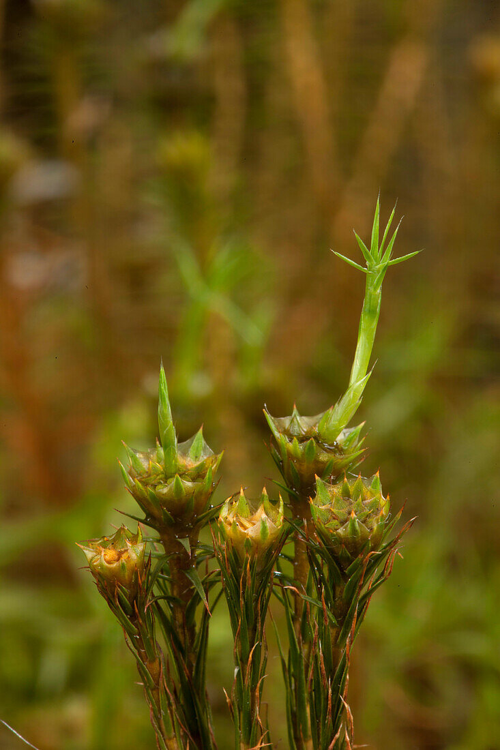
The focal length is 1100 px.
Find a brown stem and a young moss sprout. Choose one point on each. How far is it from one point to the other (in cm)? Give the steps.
Brown stem: pixel (181, 589), depth: about 6.9 cm
Young moss sprout: pixel (172, 478), depth: about 6.7 cm
Difference in the image plane: about 0.7 cm
Depth difference = 6.9 - 6.7 = 0.2 cm
Straight-line distance = sqrt(difference in the image plane^2 + depth difference^2) = sqrt(0.7^2 + 0.2^2) = 0.7 cm
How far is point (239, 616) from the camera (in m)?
0.067
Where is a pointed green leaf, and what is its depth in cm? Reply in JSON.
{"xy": [166, 425], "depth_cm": 6.7}
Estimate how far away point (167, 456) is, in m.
0.067
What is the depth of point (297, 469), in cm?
6.8
